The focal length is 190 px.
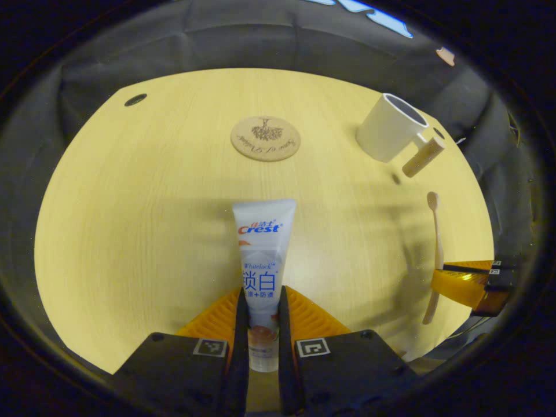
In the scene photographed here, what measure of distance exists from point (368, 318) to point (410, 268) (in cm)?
9.9

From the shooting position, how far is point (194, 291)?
14.6cm

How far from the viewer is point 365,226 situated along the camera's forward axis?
209 mm

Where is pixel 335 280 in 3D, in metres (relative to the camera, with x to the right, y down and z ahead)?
(0.063, 0.085, 0.176)

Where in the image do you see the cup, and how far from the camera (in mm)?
(388, 127), 202 mm

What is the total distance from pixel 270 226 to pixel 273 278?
0.038 metres

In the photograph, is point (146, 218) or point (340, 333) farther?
point (146, 218)

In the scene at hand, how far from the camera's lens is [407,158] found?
0.290m

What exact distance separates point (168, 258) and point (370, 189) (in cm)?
26.3

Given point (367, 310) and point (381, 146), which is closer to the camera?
point (367, 310)

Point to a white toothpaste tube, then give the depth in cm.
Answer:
(262, 249), 10.9 cm

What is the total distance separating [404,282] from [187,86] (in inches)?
22.09

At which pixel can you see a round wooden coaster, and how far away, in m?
[264,137], 0.234 m

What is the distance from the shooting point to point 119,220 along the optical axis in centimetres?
15.6

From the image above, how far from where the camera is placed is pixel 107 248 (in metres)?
0.140

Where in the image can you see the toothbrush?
(435,232)

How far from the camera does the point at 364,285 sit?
179 millimetres

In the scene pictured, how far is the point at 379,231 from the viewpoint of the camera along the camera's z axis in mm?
210

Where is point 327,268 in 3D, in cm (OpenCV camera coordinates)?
(5.3, 7.0, 18.0)

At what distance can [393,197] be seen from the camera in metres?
0.237

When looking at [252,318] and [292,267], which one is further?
[292,267]
